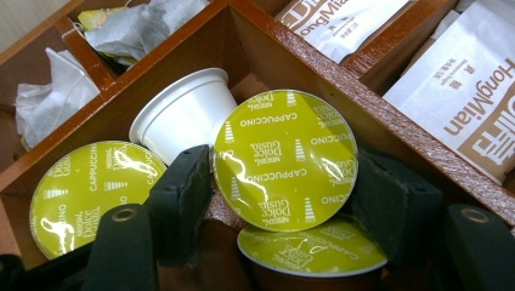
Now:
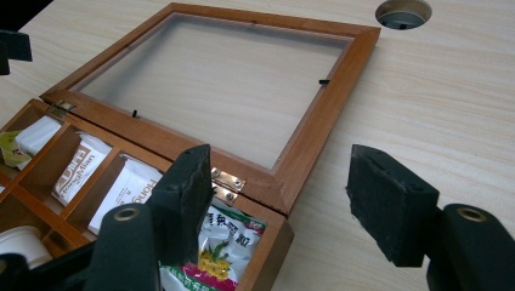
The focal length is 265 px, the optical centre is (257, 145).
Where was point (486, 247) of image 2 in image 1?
on the gripper
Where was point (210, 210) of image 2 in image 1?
out of view
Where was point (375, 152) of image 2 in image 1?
on the gripper
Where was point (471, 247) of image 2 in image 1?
on the gripper
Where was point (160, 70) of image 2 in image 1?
out of view
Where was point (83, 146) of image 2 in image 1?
out of view
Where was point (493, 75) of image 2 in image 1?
out of view
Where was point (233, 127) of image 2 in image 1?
out of view
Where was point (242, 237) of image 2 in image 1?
out of view
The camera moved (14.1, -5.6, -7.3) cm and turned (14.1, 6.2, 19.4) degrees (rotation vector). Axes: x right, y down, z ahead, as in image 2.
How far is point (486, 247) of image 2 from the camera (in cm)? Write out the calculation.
In image 1: it moves with the camera, so can't triangulate
Depth by eye ~ 5.5 cm
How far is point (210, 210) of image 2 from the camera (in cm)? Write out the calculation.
In image 1: out of view, so can't triangulate
Depth by eye ~ 15.4 cm
